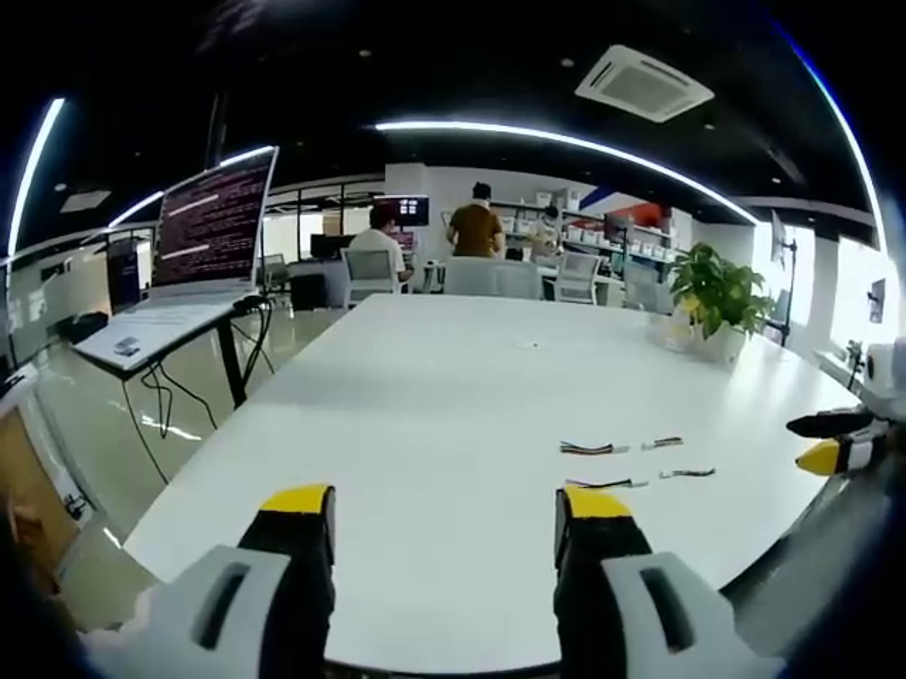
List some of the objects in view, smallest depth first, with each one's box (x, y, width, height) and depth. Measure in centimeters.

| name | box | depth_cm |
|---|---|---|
| gray office chair | [445, 256, 97, 44] | 137.1 |
| gray office chair | [341, 249, 61, 59] | 234.7 |
| gray office chair | [554, 252, 46, 54] | 289.7 |
| wall-mounted monitor | [374, 195, 55, 33] | 314.9 |
| black trash bin | [290, 273, 37, 38] | 411.5 |
| gray office chair | [259, 255, 31, 38] | 478.5 |

